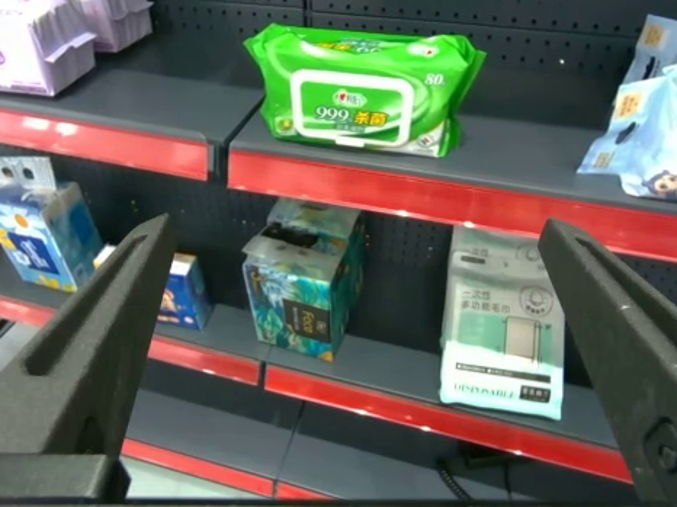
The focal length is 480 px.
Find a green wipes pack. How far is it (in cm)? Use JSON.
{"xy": [362, 89], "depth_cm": 43.2}
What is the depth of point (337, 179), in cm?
47.4
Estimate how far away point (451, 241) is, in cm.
80.8
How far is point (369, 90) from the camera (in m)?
0.432
